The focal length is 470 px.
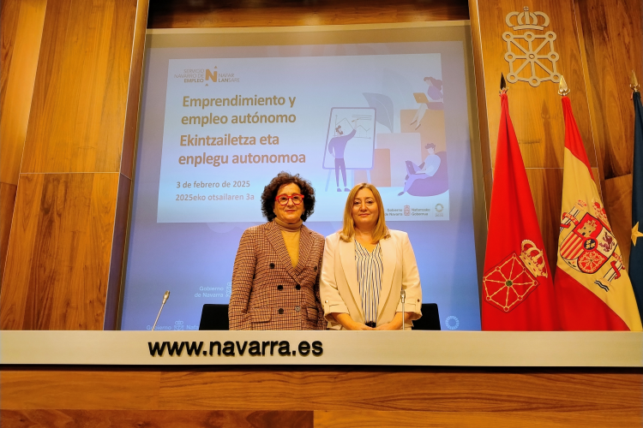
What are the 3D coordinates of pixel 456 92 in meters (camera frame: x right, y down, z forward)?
(1.11, -0.99, 3.86)

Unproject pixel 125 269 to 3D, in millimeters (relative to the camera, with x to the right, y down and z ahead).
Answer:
(-1522, 430, 3654)

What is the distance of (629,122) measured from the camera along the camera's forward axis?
3.31 metres

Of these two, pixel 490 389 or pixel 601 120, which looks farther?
pixel 601 120

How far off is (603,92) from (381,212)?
2184 millimetres

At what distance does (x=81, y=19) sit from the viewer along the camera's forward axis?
3.89 meters

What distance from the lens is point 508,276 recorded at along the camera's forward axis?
9.49 ft

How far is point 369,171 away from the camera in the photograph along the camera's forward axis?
12.2 ft

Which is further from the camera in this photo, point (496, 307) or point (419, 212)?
point (419, 212)

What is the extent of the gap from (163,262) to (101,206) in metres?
0.61

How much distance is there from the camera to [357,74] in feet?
13.0

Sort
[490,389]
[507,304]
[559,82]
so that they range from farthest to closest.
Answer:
[559,82], [507,304], [490,389]

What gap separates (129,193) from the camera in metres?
3.73

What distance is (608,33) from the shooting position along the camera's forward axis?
354 cm

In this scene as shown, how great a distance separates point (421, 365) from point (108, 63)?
12.0ft

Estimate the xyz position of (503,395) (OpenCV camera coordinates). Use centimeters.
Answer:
(42, 42, 109)

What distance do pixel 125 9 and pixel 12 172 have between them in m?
1.60

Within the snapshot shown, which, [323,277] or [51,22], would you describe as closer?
[323,277]

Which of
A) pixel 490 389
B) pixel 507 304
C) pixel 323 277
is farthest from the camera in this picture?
pixel 507 304

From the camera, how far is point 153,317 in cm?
354

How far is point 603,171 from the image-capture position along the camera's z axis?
3.41m

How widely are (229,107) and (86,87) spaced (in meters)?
1.12

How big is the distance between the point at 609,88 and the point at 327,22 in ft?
7.63
